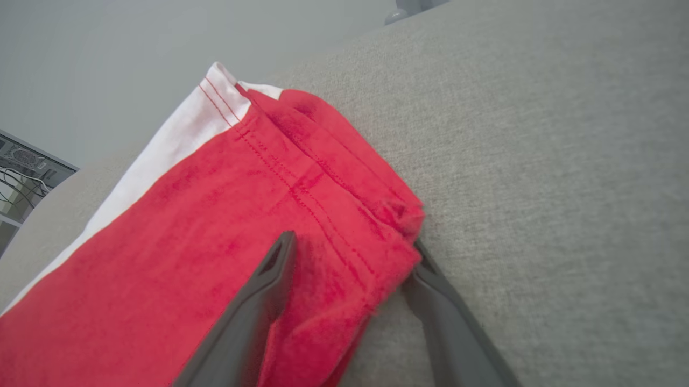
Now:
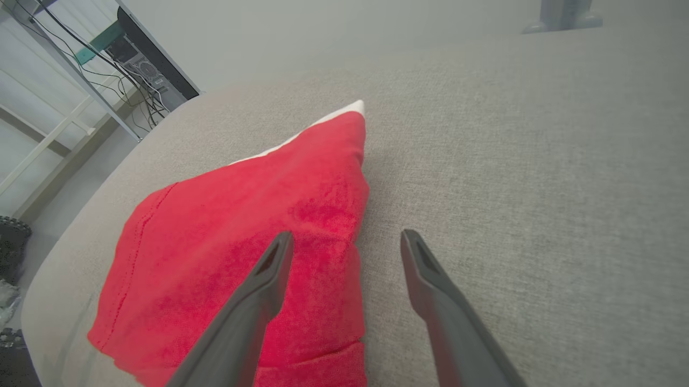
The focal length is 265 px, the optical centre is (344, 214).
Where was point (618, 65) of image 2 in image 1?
[458, 56]
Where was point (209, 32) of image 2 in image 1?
[61, 104]
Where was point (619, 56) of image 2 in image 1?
[458, 42]
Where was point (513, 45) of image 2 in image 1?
[345, 55]
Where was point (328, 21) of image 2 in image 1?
[183, 59]
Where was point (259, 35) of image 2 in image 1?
[116, 93]
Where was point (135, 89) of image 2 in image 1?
[25, 177]
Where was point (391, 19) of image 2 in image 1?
[249, 41]
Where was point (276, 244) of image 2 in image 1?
on the gripper
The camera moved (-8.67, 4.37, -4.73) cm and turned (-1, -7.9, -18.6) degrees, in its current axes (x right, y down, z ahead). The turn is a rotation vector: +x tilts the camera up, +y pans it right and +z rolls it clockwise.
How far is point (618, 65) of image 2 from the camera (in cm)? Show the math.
Same point in image 1: (458, 56)
Lens distortion: too large to triangulate
Depth ≈ 16.8 cm
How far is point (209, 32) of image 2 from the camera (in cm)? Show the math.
Same point in image 1: (61, 104)
Lens distortion: too large to triangulate
Depth ≈ 67.5 cm
